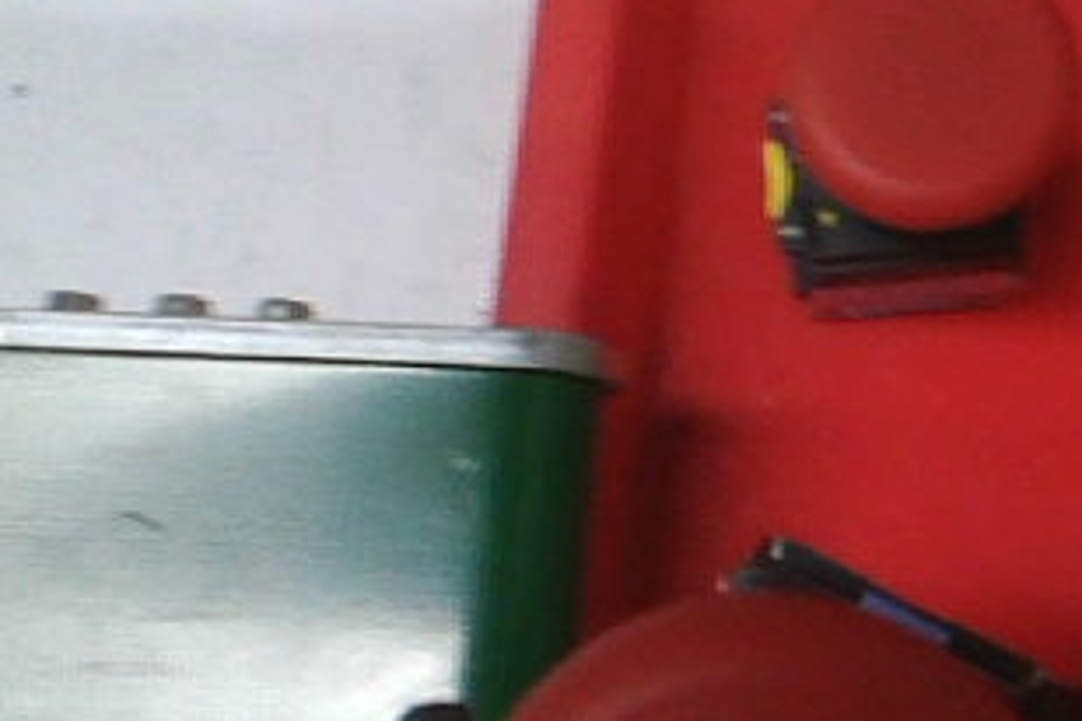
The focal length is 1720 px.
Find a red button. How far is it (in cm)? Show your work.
Pixel: (933, 68)
Edge pixels: (796, 130), (1074, 45)
Size in pixels = √((1074 - 796)² + (130 - 45)²) = 291 px
True size ≈ 3.8 cm
Distance = focal length · true size / size in pixels = 1720 · 3.8 / 291 = 22.5 cm
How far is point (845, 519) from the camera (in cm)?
28.3
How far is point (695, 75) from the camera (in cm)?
29.8
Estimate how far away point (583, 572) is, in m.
0.224
